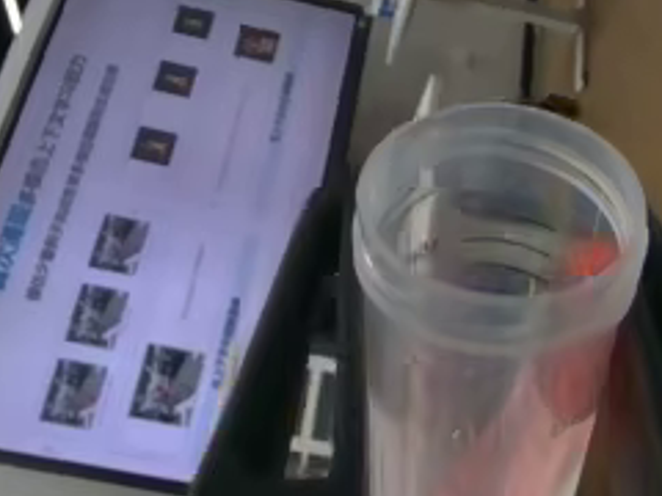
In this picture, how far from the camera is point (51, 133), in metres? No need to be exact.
3.13m

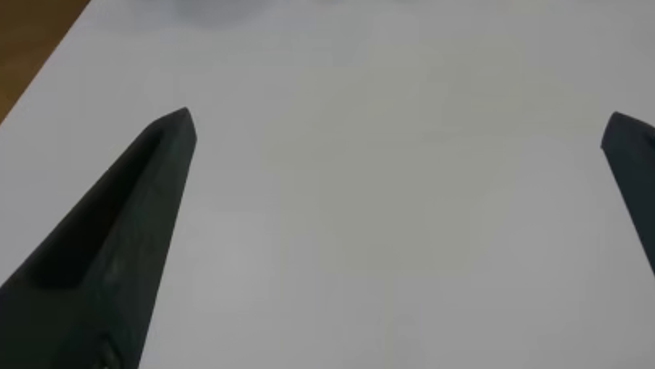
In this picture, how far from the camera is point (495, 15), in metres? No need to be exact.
0.43m

